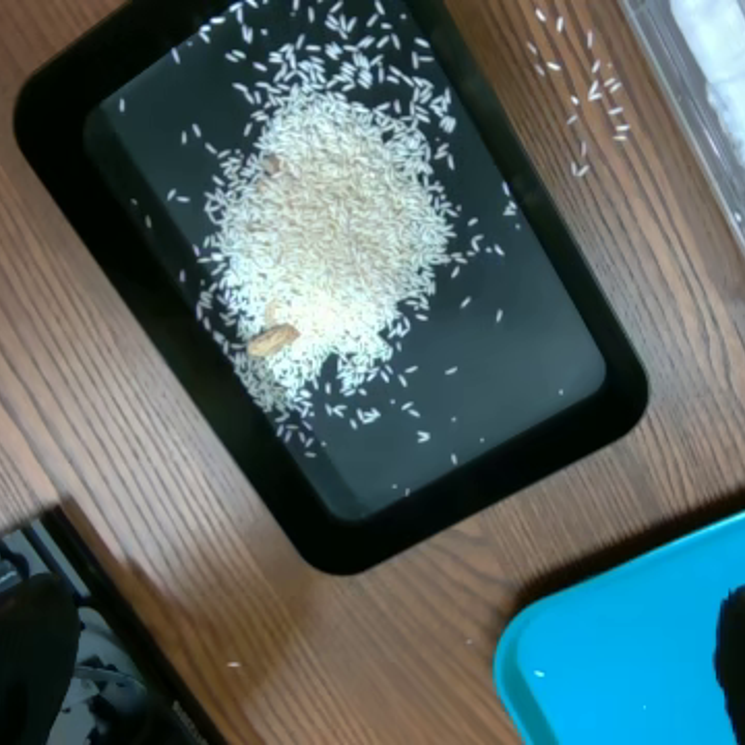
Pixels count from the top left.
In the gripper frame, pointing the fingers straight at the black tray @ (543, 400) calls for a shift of 7.3cm to the right and 9.2cm down.
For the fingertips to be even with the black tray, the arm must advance 23.5cm.
